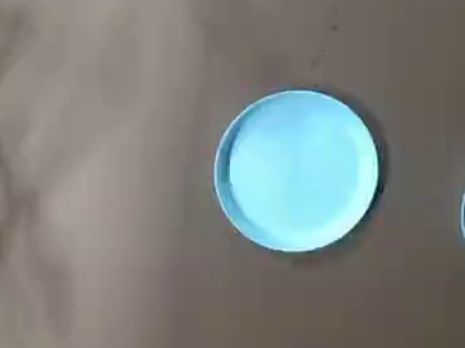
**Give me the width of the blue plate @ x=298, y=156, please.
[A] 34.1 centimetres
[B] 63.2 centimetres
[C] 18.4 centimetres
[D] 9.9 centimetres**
[C]

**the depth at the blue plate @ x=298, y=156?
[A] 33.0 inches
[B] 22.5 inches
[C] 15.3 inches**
[B]

